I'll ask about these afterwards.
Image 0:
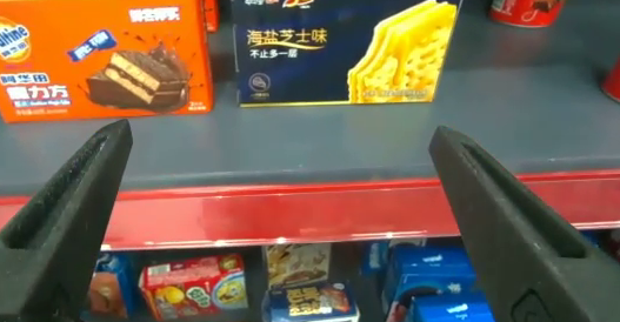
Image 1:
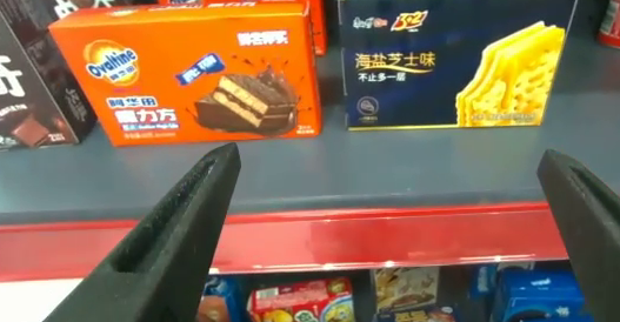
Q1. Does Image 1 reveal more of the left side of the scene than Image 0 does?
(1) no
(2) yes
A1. (2)

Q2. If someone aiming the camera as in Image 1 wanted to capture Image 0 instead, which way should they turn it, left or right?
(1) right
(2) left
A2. (1)

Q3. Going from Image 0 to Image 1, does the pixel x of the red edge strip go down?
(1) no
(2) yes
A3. (1)

